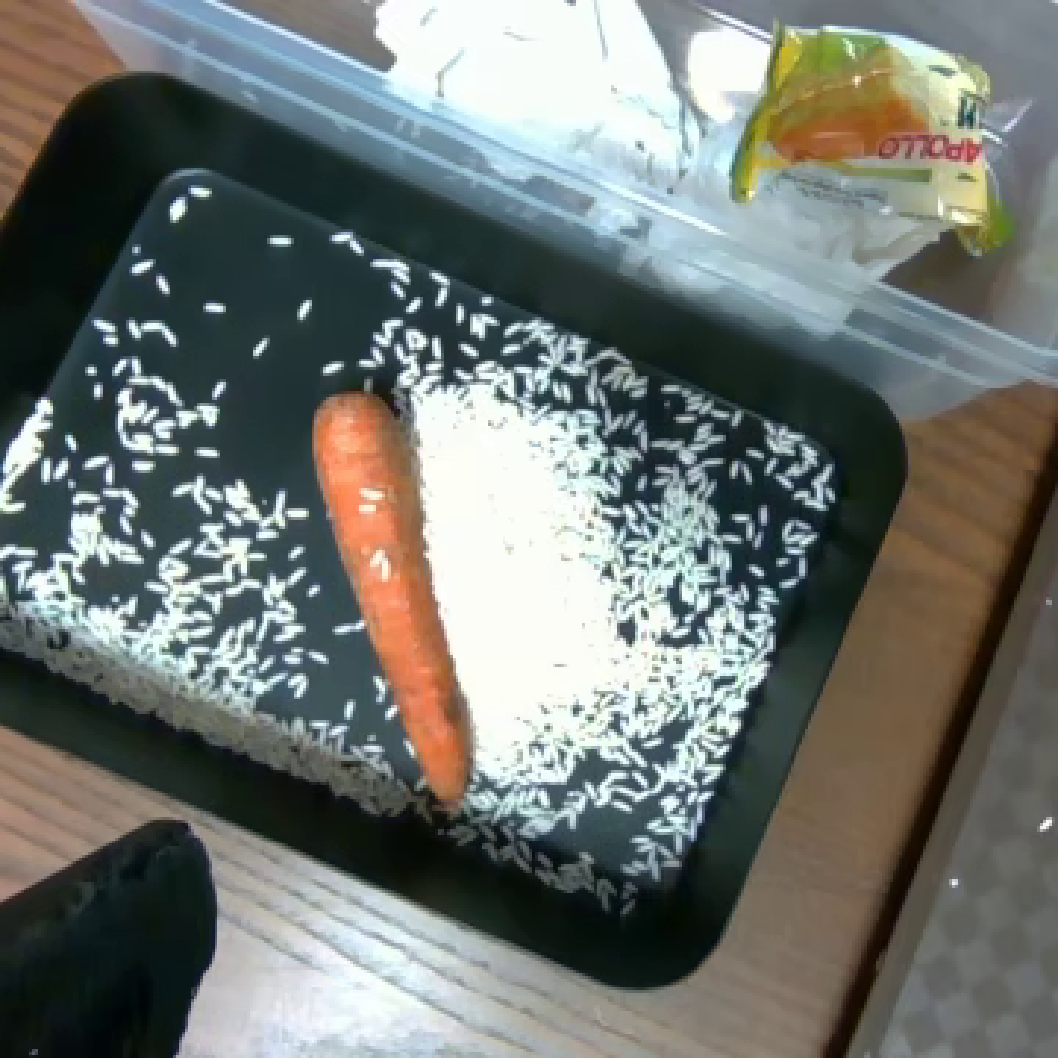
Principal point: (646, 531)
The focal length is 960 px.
What are the coordinates, in centimetres, of the carrot in a camera-centered frame with axes x right, y down, z forward?

[-7.6, 1.7, 28.4]

Determine the vector, in centimetres, from the camera's origin to the wrapper, with components along x right, y down, z forward.

[7.3, -12.9, 29.8]

